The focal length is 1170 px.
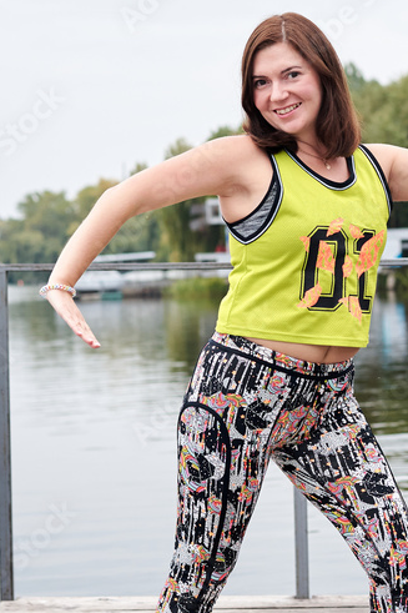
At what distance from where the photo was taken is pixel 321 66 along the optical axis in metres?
2.15

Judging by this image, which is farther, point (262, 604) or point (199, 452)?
point (262, 604)

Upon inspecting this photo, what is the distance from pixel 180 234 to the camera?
4404 cm

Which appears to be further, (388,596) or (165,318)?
(165,318)

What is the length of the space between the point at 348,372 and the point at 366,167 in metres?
0.39

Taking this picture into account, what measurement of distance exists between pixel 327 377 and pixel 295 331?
0.41 feet

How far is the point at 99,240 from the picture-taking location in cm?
209

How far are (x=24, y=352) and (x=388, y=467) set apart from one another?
24.6 m

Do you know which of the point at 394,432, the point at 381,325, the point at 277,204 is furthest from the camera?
the point at 381,325

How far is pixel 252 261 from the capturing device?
2125 mm

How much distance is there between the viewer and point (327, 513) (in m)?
2.33

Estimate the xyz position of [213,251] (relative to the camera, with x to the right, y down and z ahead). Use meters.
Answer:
(0.39, -2.14, 45.66)

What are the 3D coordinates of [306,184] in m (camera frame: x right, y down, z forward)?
(0.19, -0.22, 2.12)

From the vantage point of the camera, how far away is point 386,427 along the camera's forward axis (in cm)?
1314

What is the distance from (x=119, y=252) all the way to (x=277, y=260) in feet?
187

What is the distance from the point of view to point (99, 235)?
2.08 metres

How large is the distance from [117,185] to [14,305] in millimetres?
64802

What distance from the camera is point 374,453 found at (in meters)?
2.25

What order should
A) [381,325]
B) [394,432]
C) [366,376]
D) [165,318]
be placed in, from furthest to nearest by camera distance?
[165,318], [381,325], [366,376], [394,432]

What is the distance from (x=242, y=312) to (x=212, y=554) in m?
0.47

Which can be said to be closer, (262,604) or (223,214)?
(223,214)

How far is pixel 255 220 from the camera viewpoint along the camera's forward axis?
6.93 ft

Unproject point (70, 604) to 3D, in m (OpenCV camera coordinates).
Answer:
(-0.41, 0.93, 3.76)
